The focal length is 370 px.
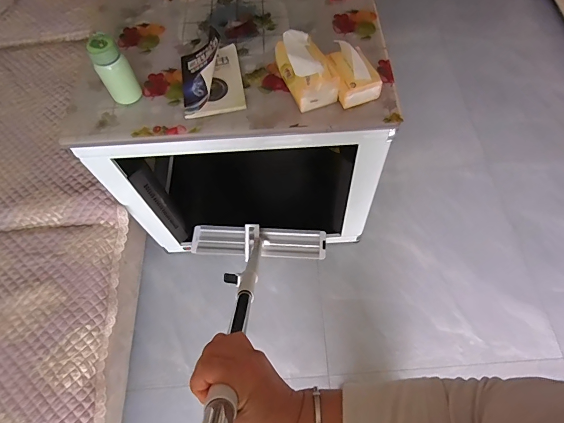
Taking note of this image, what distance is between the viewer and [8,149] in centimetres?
122.4

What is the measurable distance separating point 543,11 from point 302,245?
2.010 metres

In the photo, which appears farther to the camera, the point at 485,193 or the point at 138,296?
the point at 485,193

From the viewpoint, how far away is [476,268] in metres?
1.389

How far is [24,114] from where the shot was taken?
1301 millimetres

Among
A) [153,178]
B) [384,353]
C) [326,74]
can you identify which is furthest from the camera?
[384,353]

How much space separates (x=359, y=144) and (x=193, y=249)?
782 millimetres

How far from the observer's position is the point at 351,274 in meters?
1.365

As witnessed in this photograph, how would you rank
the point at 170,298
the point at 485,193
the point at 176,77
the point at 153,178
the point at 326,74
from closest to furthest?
the point at 326,74
the point at 176,77
the point at 153,178
the point at 170,298
the point at 485,193

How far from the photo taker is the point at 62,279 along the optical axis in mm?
993

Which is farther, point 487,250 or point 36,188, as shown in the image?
point 487,250

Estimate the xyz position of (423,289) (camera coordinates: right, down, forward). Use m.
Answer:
(0.534, 0.293, 1.359)

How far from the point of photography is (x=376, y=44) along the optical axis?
3.158 feet

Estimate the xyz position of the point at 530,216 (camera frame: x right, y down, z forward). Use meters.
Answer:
(1.038, 0.019, 1.493)

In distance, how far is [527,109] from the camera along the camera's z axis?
5.853ft

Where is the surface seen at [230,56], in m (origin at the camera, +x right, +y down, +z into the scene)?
(-0.132, -0.399, 0.952)

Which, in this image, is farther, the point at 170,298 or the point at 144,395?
the point at 170,298

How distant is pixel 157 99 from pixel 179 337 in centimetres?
85.0

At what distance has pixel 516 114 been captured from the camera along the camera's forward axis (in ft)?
5.852

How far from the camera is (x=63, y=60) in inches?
56.07

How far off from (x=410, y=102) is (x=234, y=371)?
1.662 metres

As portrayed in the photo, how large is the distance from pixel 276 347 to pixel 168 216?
0.602 meters

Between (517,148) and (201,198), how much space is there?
1.490 metres
